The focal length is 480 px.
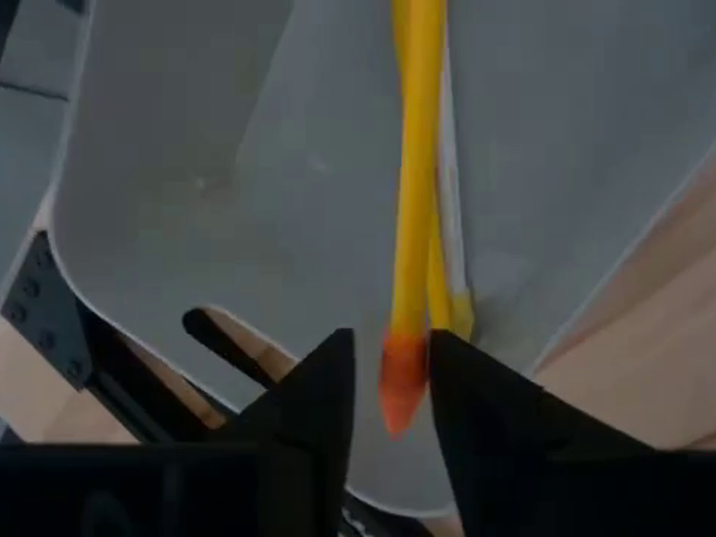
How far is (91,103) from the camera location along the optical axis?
0.130 m

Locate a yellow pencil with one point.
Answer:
[415,194]

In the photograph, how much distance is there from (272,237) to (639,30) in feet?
0.477

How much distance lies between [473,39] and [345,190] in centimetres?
7.0

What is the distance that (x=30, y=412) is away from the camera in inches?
12.13

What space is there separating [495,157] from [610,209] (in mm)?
42

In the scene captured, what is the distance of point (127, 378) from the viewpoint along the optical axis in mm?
251

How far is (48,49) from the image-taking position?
1.148 m

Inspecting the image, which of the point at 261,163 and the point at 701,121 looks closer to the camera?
the point at 701,121

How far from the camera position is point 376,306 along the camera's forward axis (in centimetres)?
19.9

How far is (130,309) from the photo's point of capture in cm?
14.9

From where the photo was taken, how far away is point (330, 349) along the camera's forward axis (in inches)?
3.60

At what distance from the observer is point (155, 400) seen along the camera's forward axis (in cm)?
25.2

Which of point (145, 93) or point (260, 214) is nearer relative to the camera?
point (145, 93)

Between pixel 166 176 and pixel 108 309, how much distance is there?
54 millimetres

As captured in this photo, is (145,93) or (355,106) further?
(355,106)

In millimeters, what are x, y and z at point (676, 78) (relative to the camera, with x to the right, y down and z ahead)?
(97, -58, 146)

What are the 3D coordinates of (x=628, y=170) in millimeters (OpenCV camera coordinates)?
(88, -32, 157)
